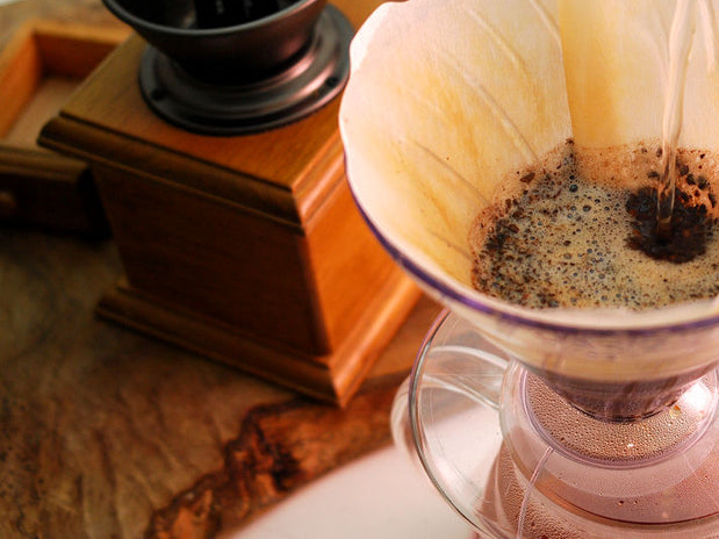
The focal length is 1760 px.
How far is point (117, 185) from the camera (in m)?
0.44
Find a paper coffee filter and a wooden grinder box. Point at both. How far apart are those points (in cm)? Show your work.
Paper coffee filter: pixel (606, 91), depth: about 40.7 cm
Wooden grinder box: pixel (239, 235), depth: about 43.7 cm
Offset across the image: about 9.8 cm
Depth offset = 43.7 - 40.7 = 3.0 cm
Straight-line distance = sqrt(offset across the image^2 + depth offset^2) = sqrt(9.8^2 + 3.0^2) = 10.2 cm
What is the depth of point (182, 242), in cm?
45.1
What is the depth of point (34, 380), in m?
0.46
